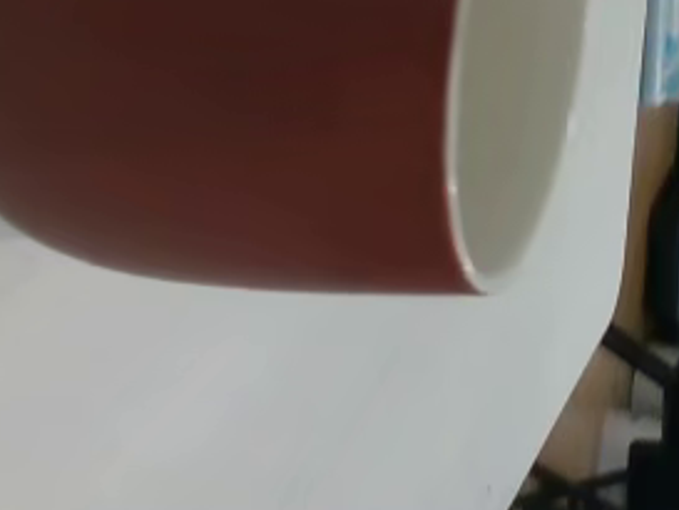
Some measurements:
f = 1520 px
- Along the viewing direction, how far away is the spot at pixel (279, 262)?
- It's 220 millimetres away.
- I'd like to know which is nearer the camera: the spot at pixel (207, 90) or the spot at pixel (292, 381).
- Should be the spot at pixel (207, 90).
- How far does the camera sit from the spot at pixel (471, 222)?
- Approximately 219 millimetres.
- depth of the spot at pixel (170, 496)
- Depth: 352 millimetres.
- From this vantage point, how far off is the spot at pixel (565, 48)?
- It's 255 millimetres away.
